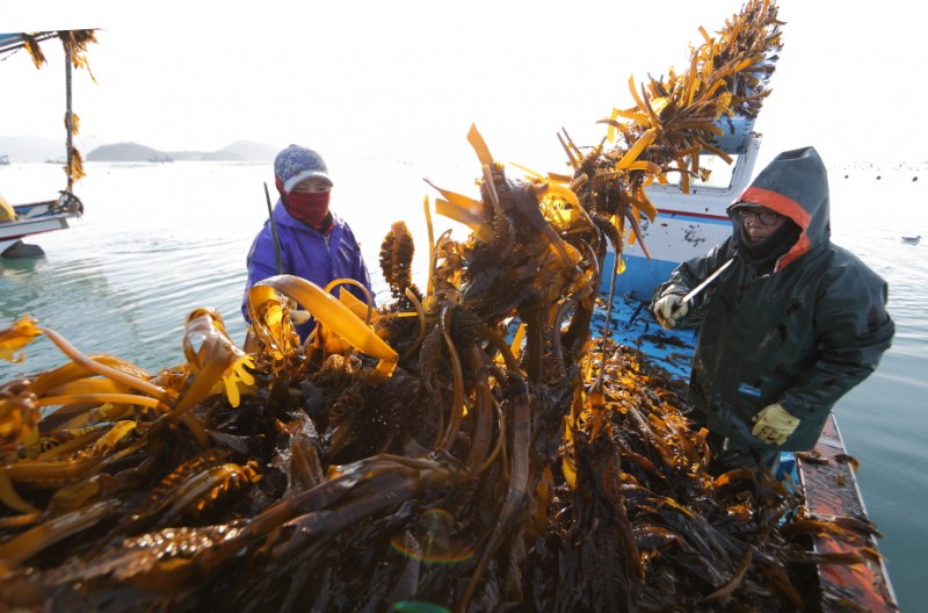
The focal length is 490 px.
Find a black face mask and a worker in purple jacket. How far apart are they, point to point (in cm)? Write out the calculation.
Black face mask: pixel (769, 245), depth ≈ 158.3 cm
Worker in purple jacket: pixel (304, 233), depth ≈ 191.4 cm
Offset across the image ≈ 162.6 cm
Depth offset = 191.4 − 158.3 = 33.1 cm
Straight-line distance = √(offset across the image² + depth offset²) = √(162.6² + 33.1²) = 165.9 cm
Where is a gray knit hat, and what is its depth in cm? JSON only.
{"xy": [298, 166], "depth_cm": 181.0}
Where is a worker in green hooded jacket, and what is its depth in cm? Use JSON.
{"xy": [777, 319], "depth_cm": 159.9}
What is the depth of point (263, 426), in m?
0.875
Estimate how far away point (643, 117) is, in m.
1.175
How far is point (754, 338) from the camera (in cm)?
166.7
